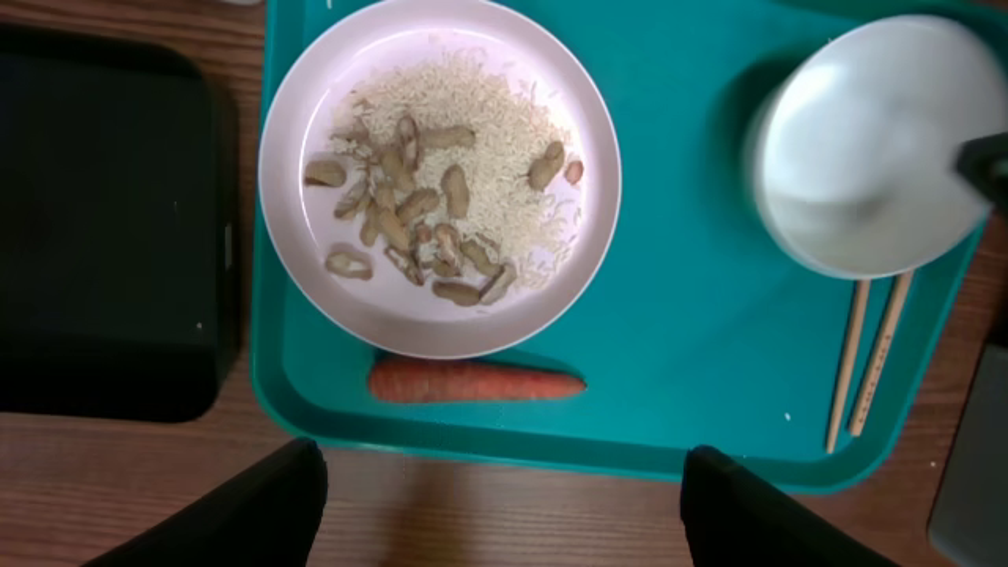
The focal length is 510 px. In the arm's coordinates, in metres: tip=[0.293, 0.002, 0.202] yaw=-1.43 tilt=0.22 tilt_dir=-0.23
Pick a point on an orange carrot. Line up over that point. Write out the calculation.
Orange carrot: at (407, 380)
Where the gripper would land: (475, 258)
Offset right in the image ≈ -0.039 m
Offset up in the image ≈ -0.066 m
Image right, in the arm's axes = (cos(yaw), sin(yaw)) = (cos(-1.43), sin(-1.43)) = (0.140, -0.990)
Image up, in the arm's axes = (-sin(yaw), cos(yaw)) = (0.990, 0.140)
Move = offset right × image right + offset up × image up = -0.039 × (0.140, -0.990) + (-0.066) × (0.990, 0.140) = (-0.071, 0.029) m
Goal = tip + move = (0.293, 0.002) + (-0.071, 0.029) = (0.222, 0.031) m
Distance to move = √((-0.071)² + 0.029²) = 0.077 m
Lined up before the move (within 0.02 m)? 0.077 ≥ 0.02, so no
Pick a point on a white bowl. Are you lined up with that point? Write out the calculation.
White bowl: at (870, 207)
Where the gripper would land: (475, 258)
Offset right in the image ≈ 0.219 m
Offset up in the image ≈ 0.031 m
Image right, in the arm's axes = (cos(yaw), sin(yaw)) = (cos(-1.43), sin(-1.43)) = (0.140, -0.990)
Image up, in the arm's axes = (-sin(yaw), cos(yaw)) = (0.990, 0.140)
Move = offset right × image right + offset up × image up = 0.219 × (0.140, -0.990) + 0.031 × (0.990, 0.140) = (0.061, -0.212) m
Goal = tip + move = (0.293, 0.002) + (0.061, -0.212) = (0.354, -0.210) m
Distance to move = √(0.061² + (-0.212)²) = 0.221 m
Lined up (within 0.02 m)? 0.221 ≥ 0.02, so no
